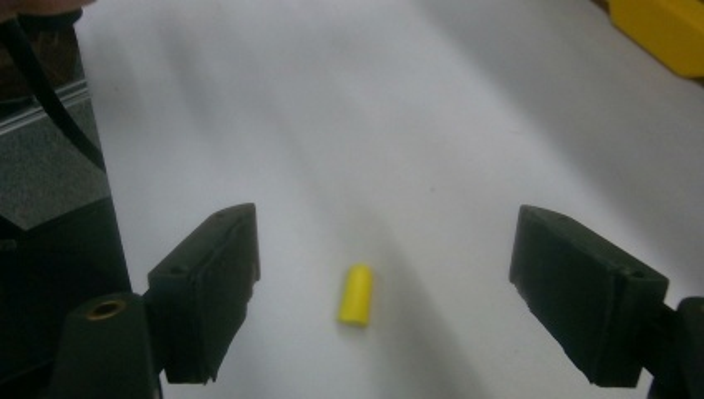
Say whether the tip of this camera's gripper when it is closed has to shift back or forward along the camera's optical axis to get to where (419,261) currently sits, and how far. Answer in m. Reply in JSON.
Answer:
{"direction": "forward", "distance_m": 0.045}

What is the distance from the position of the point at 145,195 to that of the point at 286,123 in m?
0.080

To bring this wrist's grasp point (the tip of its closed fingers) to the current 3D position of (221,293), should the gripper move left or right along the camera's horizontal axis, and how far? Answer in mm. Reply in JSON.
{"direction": "left", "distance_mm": 36}

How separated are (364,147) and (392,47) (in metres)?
0.071

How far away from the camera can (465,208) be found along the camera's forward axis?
0.546ft

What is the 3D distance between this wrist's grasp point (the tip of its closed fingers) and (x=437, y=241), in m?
0.058

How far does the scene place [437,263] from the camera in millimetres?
157

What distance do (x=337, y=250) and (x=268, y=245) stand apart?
0.032m

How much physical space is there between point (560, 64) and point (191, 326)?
0.220m

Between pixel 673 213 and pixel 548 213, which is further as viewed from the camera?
pixel 673 213

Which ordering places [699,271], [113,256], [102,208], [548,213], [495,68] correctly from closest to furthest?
[548,213] < [699,271] < [495,68] < [113,256] < [102,208]

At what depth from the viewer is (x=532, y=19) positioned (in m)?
0.214

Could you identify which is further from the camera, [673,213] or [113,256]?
[113,256]

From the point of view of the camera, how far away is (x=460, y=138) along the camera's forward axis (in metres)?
0.182

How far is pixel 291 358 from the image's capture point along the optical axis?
0.144 m

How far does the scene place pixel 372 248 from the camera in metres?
0.161

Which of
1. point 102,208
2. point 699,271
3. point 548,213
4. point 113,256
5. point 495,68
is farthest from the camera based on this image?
point 102,208

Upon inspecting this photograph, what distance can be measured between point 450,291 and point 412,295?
16mm

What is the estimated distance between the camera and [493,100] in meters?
0.191

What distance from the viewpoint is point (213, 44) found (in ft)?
0.730

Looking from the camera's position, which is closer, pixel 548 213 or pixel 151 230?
pixel 548 213

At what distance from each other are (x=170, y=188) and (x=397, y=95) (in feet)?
0.420

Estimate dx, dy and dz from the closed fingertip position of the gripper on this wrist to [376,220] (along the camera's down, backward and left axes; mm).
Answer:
(3, -55, -3)

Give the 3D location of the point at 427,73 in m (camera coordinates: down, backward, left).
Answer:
(-0.070, -0.202, -0.043)

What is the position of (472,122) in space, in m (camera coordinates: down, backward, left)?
(-0.040, -0.186, -0.062)

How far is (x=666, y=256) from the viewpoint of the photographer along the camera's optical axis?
5.97 inches

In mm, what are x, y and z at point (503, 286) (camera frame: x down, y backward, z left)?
(37, -151, -64)
